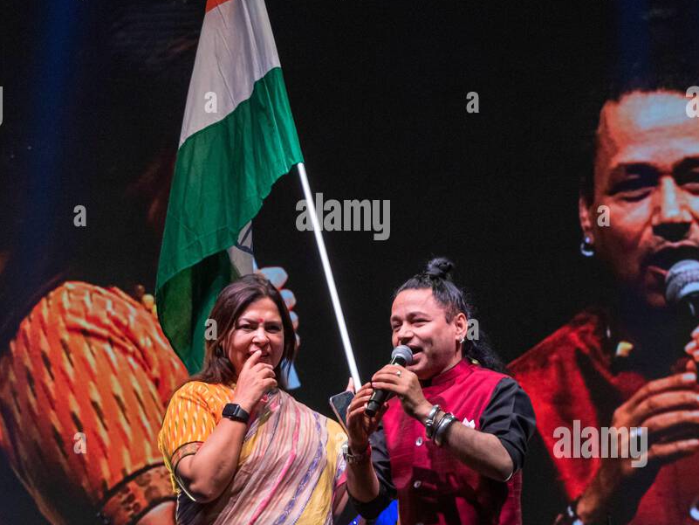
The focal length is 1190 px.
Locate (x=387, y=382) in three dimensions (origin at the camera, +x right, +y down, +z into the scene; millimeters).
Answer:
(72, 230, 2294)

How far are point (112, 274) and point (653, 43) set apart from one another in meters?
2.43

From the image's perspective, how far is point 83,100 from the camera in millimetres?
5050

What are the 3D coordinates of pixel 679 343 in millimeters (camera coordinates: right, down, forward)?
(1316, 324, 4759)

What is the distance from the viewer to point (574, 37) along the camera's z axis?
490 cm

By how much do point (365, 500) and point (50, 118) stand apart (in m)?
3.13

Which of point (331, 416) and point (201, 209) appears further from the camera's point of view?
point (331, 416)

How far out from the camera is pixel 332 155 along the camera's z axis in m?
4.95

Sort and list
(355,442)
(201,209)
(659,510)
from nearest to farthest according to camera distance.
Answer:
(355,442) → (201,209) → (659,510)

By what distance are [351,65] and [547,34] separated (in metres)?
0.82

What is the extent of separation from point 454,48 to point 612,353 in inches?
55.5

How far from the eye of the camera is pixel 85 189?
16.5 feet

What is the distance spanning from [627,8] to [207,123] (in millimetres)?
1994

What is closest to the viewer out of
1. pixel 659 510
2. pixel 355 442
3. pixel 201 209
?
pixel 355 442

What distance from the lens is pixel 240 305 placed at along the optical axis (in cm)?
270

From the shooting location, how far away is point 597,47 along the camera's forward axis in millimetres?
4889

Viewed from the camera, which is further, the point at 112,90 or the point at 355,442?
the point at 112,90

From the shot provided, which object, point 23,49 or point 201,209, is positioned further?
point 23,49

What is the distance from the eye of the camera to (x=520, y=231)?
15.9 feet

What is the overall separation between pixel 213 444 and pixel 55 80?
2933mm

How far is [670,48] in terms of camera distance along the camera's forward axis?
4840mm

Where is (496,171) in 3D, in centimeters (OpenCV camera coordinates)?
(61, -37, 490)

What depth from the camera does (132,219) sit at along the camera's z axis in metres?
5.01
